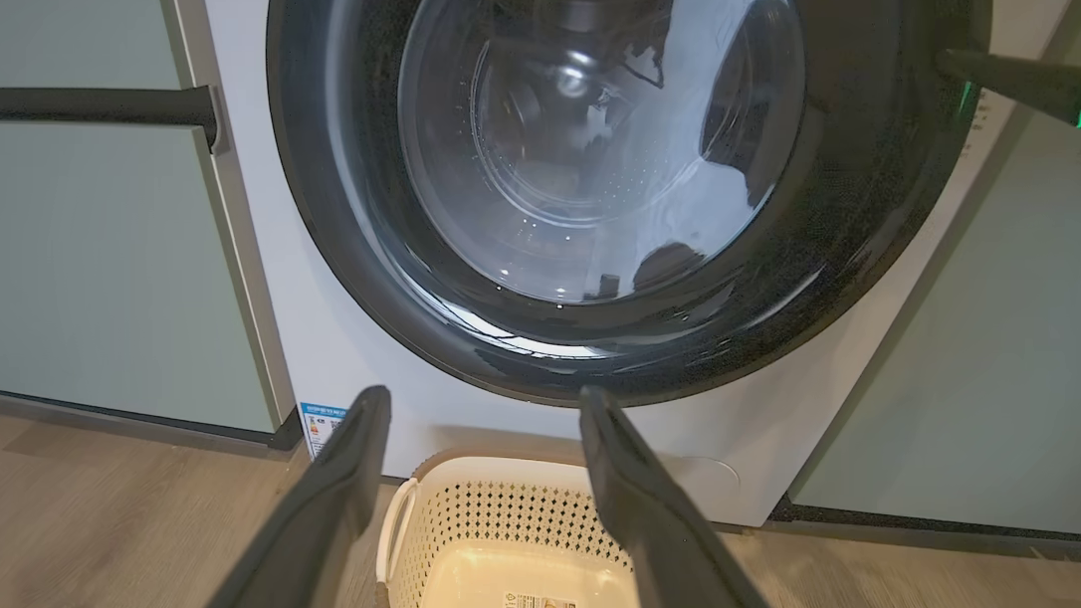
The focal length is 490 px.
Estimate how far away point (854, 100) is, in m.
0.30
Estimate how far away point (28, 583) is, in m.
0.56
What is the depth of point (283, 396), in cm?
60.1
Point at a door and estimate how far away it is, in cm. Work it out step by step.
Location: (858, 215)
Endpoints: (293, 196), (939, 196)
Apparent size = 939 - 293 = 646 px
True size ≈ 45.7 cm
Depth = focal length × true size / apparent size = 490 × 45.7 / 646 = 34.7 cm
